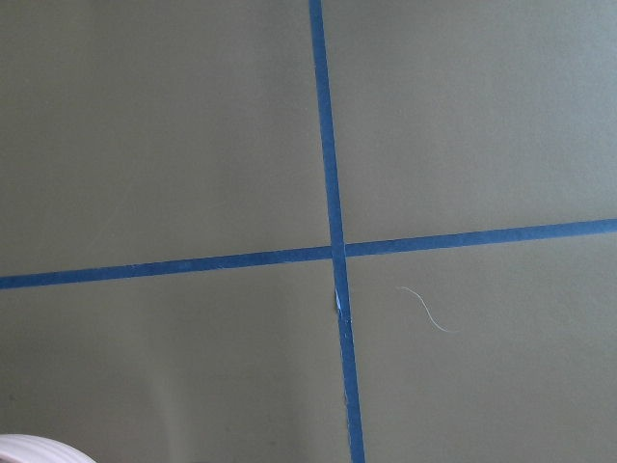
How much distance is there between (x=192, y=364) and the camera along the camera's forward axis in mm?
343

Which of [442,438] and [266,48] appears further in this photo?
[266,48]

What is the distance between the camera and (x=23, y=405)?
346mm

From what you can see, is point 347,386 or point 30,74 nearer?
point 347,386

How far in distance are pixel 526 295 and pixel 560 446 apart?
0.112m

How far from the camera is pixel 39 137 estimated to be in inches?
14.29

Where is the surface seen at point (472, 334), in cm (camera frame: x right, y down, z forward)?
(12.3, 7.8, 33.6)

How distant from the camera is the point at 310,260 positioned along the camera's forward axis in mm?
346

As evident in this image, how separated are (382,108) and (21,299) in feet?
1.062

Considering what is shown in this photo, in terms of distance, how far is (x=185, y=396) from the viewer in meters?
0.341

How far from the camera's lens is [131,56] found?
0.365 metres

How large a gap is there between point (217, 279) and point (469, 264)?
0.194 meters

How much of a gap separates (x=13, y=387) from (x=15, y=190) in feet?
0.512

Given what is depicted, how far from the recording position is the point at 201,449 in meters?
0.338

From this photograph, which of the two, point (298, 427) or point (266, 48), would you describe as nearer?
point (298, 427)

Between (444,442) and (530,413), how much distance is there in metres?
0.067

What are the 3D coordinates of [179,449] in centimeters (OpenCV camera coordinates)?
(-9.9, 16.6, 33.8)

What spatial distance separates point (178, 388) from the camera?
0.342 metres

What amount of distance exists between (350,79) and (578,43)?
18.2cm

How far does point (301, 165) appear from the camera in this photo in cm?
35.2

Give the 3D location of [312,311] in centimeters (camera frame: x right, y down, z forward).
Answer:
(0.2, 6.2, 34.2)
